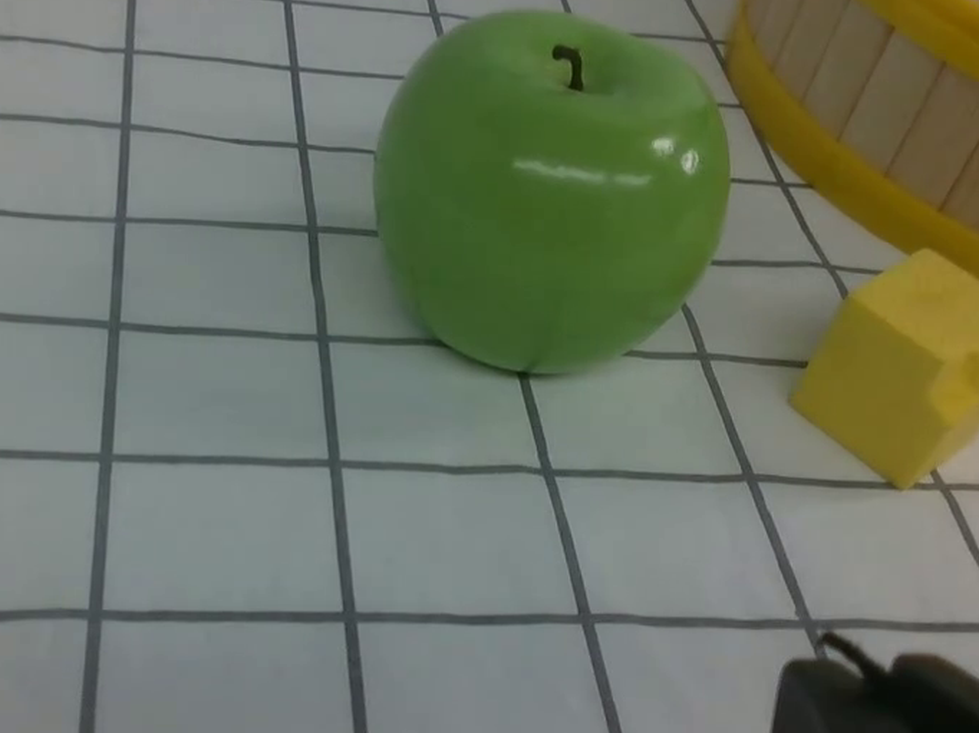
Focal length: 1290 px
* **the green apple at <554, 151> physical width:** 0.076 m.
